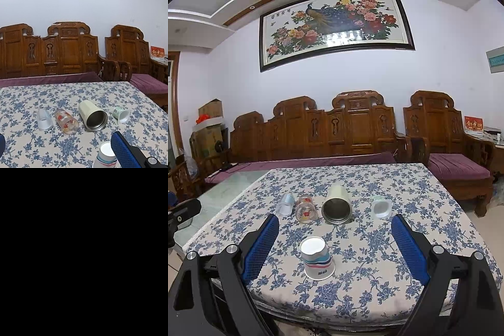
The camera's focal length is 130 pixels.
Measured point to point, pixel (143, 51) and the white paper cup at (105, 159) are 1.810 metres apart.
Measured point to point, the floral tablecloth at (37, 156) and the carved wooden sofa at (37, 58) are 1.345 metres apart.
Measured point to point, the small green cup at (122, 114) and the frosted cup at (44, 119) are 0.321 metres apart.
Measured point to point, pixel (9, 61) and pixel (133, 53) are 1.647 metres apart.
